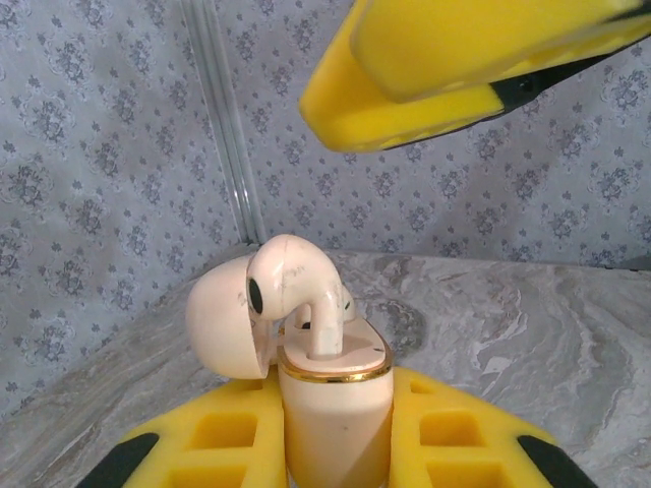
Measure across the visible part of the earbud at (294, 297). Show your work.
Physical size: about 1.8 cm
Opposite edges: (248, 297), (343, 297)
Size in the image = 343 - 248 = 95 px
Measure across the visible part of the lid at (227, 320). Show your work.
Physical size: about 2.1 cm
Opposite edges: (211, 271), (246, 378)
Size in the image = sqrt((246 - 211)^2 + (378 - 271)^2) = 113 px
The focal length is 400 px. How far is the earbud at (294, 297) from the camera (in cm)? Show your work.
Depth = focal length * physical size / size in the image = 400 * 1.8 / 95 = 7.6 cm
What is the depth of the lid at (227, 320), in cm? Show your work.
Depth = focal length * physical size / size in the image = 400 * 2.1 / 113 = 7.4 cm
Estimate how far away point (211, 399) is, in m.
0.08
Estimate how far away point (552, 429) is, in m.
0.35
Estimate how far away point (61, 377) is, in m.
0.52
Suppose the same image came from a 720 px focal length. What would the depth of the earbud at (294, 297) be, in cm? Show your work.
Depth = focal length * physical size / size in the image = 720 * 1.8 / 95 = 13.6 cm
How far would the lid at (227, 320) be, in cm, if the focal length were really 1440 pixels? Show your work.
Depth = focal length * physical size / size in the image = 1440 * 2.1 / 113 = 26.8 cm
